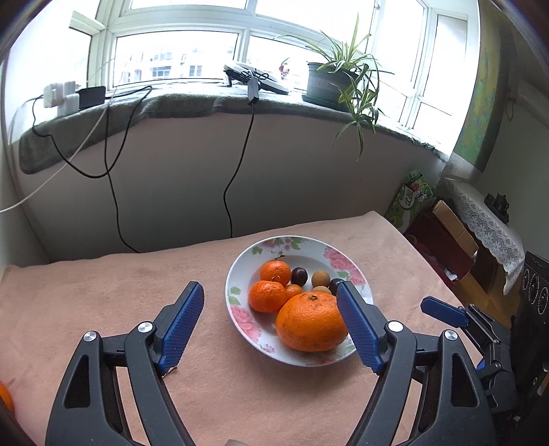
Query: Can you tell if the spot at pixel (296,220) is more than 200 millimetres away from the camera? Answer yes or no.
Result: Yes.
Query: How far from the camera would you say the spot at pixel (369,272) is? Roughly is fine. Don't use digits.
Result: Three hundred twelve millimetres.
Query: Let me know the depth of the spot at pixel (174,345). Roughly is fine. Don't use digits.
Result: Seventy-two millimetres.
